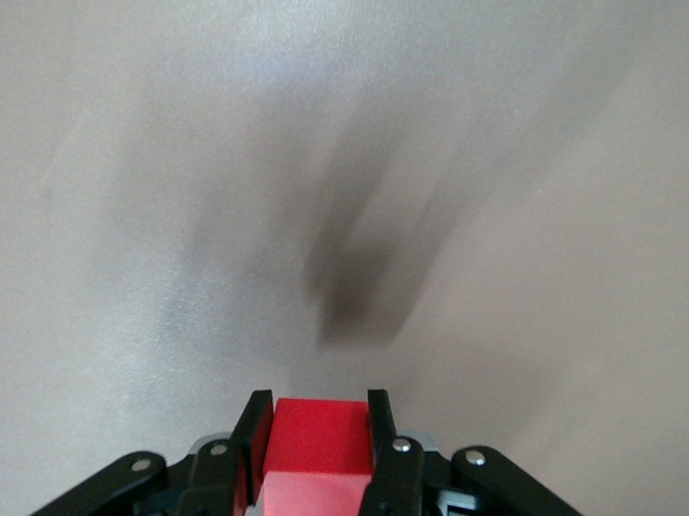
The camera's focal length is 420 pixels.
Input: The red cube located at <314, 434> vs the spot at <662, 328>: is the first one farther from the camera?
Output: No.
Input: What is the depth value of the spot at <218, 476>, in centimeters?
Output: About 10 cm.
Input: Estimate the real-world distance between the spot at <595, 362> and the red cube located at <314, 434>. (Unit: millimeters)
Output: About 175 mm.
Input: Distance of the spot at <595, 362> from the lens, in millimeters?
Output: About 231 mm.
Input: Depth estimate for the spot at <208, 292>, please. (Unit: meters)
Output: About 0.19 m.
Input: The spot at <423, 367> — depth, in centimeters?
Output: About 22 cm.
